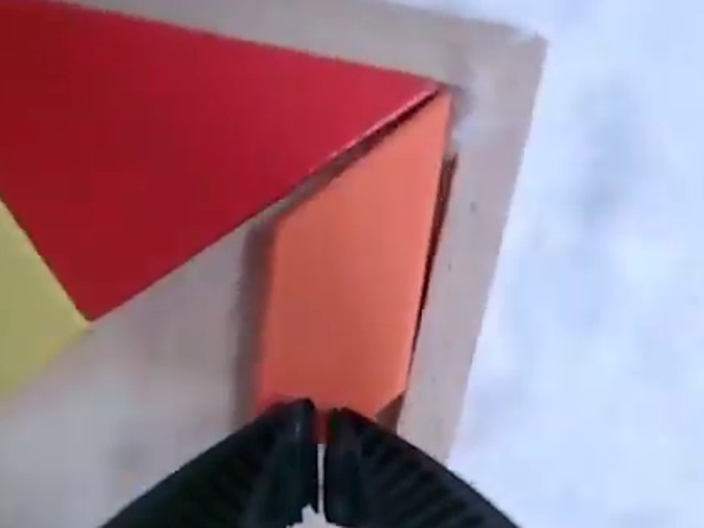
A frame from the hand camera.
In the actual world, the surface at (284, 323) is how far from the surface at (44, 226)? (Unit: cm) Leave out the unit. 4.3
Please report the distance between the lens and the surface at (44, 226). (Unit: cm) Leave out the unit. 12.8
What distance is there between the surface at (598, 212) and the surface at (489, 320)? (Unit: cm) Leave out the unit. 2.5
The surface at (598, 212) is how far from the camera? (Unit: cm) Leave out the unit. 12.6
